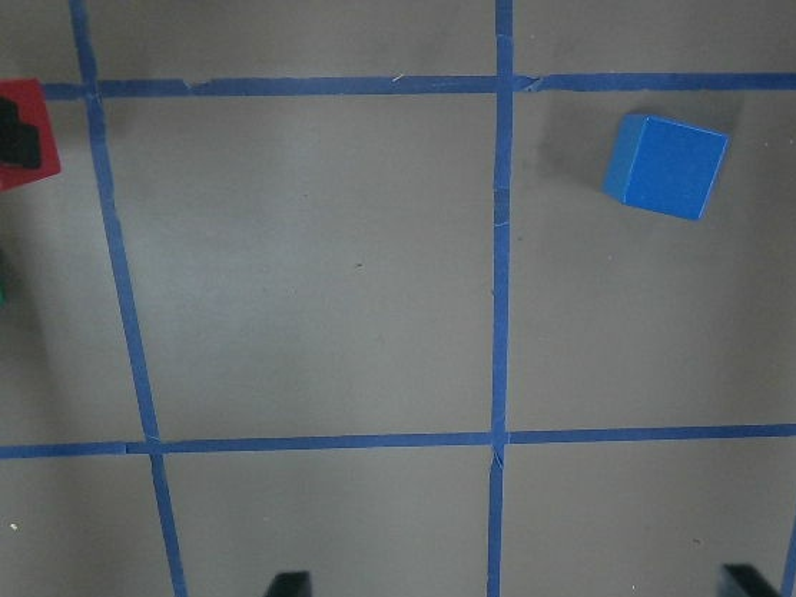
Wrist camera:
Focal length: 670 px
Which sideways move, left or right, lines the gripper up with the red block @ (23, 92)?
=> left
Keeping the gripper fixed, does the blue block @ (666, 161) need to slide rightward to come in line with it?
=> no
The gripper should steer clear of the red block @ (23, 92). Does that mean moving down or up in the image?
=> down
